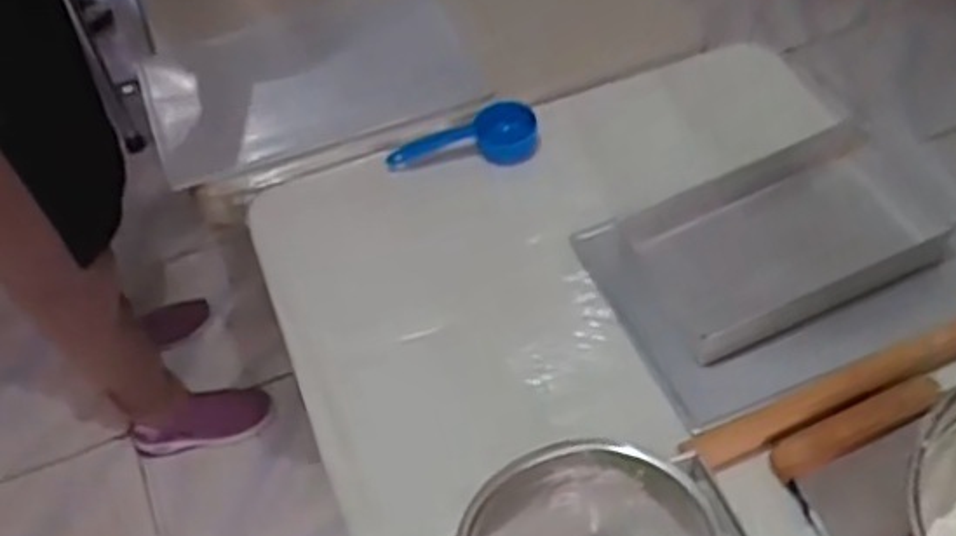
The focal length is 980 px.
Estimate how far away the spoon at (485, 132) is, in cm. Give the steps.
Edge pixels: (388, 154), (537, 149)
Actual size parallel to the image plane ~ 15.3 cm
Size in the image = sqrt((537 - 388)**2 + (154 - 149)**2) = 149 px
Distance = focal length * actual size / size in the image = 980 * 15.3 / 149 = 100.6 cm
